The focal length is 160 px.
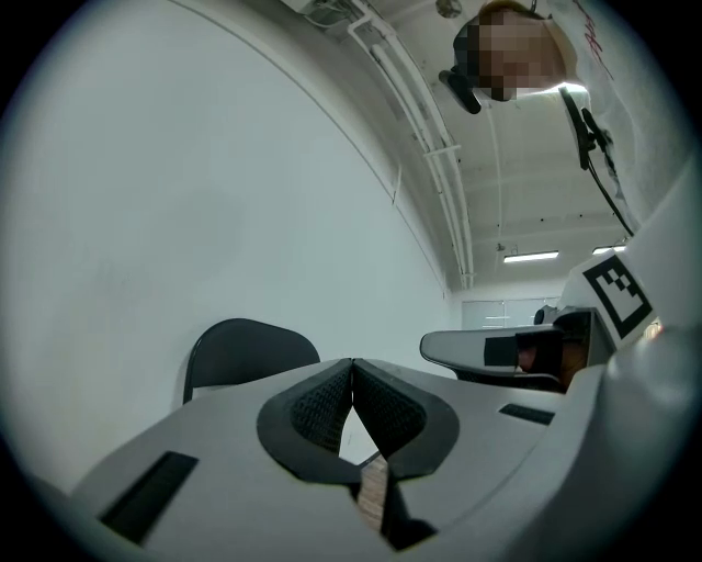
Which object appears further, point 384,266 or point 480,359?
point 384,266

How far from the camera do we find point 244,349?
386mm

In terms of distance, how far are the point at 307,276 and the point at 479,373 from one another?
1.889 feet

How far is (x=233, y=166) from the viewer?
0.390 meters

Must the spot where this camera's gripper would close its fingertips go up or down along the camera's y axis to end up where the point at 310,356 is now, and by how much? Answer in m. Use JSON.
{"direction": "down", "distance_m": 0.211}

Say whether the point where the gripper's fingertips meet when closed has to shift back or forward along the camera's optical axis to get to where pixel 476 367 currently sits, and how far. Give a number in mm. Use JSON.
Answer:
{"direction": "back", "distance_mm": 23}

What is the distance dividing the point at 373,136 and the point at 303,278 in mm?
1457

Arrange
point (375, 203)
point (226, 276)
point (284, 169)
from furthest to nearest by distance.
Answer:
point (375, 203) → point (284, 169) → point (226, 276)

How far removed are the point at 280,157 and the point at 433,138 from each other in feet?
5.136

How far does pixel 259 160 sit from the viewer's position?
457 mm

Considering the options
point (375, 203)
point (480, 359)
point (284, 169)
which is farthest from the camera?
point (375, 203)

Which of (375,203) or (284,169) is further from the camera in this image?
(375,203)

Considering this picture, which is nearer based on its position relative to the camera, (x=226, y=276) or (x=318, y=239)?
(x=226, y=276)

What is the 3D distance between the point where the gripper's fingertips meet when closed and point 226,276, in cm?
44.0

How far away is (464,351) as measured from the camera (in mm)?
97

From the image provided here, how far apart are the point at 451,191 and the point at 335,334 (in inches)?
79.83

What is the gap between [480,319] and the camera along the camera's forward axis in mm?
3287

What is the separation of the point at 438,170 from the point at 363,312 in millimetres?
1658

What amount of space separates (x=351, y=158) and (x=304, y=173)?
1.538 feet

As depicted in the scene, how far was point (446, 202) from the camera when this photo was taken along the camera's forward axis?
1.702 metres

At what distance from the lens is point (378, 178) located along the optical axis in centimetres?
114.3

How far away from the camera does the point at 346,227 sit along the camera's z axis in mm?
800

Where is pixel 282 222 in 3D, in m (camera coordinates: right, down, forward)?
(-0.223, -0.206, 0.534)

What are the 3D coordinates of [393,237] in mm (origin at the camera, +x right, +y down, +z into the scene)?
(353, -336, 1216)

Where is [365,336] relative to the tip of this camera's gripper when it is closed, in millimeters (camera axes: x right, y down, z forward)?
(93, 239, 745)

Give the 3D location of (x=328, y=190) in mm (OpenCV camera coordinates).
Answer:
(-86, -429, 719)

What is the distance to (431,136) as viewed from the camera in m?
1.175
